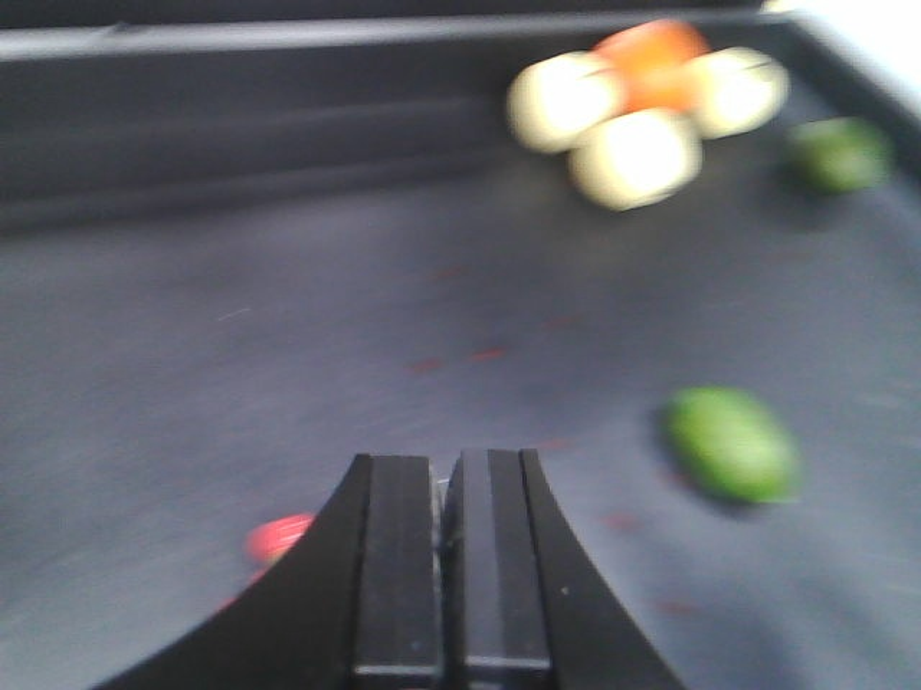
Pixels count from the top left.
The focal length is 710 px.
If the camera turned away from the green bumpy fruit at pixel <734, 446> by mistake, from which edge of the view would the green bumpy fruit at pixel <734, 446> leave, left or right?
Answer: right
If I drag the pale round fruit at pixel <564, 94> straight toward the green bumpy fruit at pixel <734, 446>, which way does it move in the image, right or left?
Answer: right
